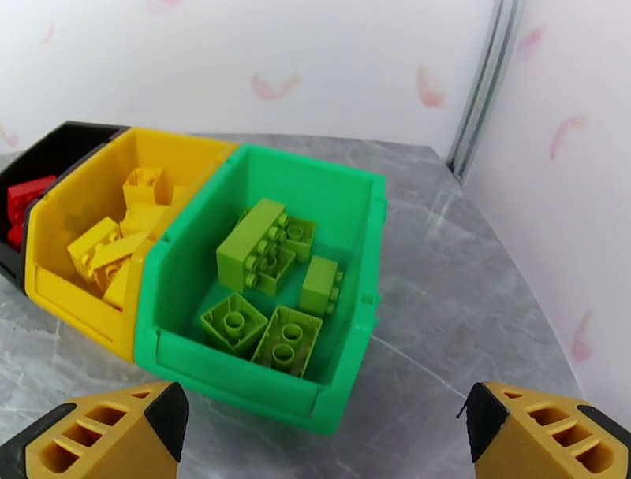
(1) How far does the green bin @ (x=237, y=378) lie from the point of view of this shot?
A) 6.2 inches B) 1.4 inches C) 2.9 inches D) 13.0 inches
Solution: A)
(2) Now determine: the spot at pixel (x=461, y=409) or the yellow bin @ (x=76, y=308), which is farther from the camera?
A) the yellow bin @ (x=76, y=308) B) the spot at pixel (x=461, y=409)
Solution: B)
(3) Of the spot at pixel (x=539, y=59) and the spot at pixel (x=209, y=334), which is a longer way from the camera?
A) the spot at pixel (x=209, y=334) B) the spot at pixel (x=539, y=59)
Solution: B)
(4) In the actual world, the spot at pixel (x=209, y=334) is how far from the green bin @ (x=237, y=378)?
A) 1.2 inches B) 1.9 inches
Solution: B)
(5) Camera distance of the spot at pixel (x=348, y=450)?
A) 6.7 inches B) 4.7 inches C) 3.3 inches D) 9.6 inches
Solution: A)
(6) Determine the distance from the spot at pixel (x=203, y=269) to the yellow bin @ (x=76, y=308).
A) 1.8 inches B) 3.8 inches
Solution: B)
